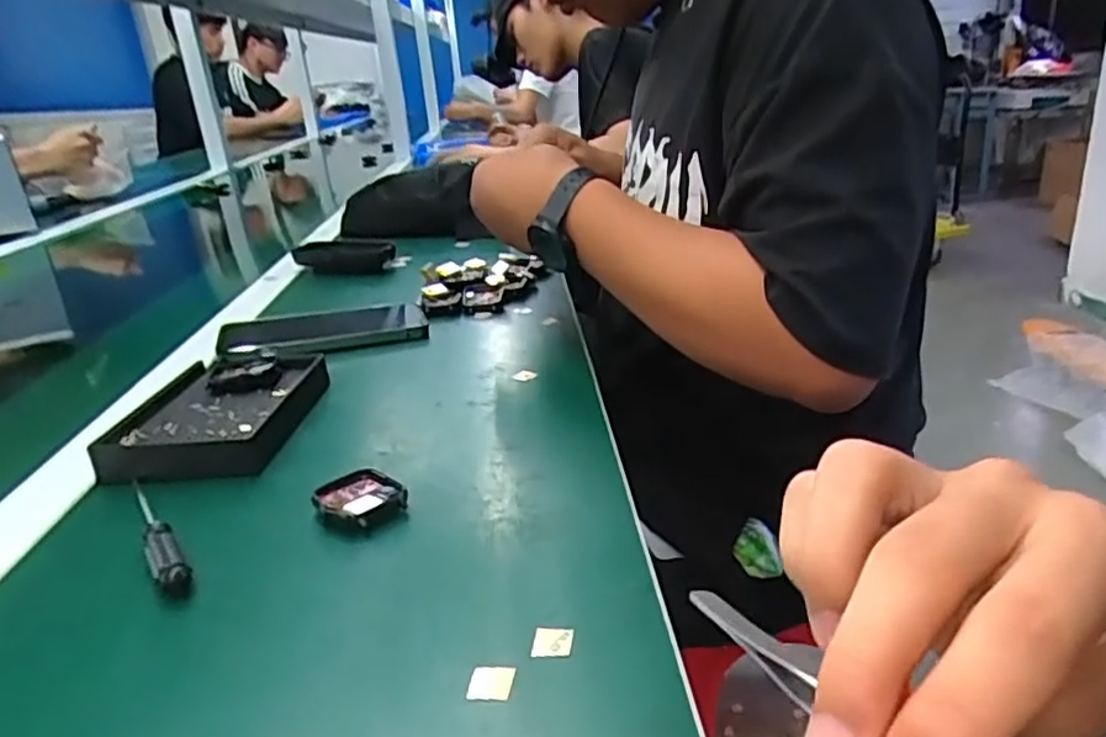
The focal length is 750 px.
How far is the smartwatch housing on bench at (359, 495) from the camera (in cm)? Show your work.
Edge pixels: (320, 518), (400, 483)
True span across the view ≈ 4.6 cm
Span in the image = √((400 - 320)² + (518 - 483)²) = 87 px
Depth = focal length · true span / span in the image = 750 · 4.6 / 87 = 39.7 cm
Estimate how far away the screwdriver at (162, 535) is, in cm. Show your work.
Edge pixels: (133, 482), (189, 594)
True span across the view ≈ 6.3 cm
Span in the image = √((189 - 133)² + (594 - 482)²) = 125 px
Depth = focal length · true span / span in the image = 750 · 6.3 / 125 = 37.8 cm
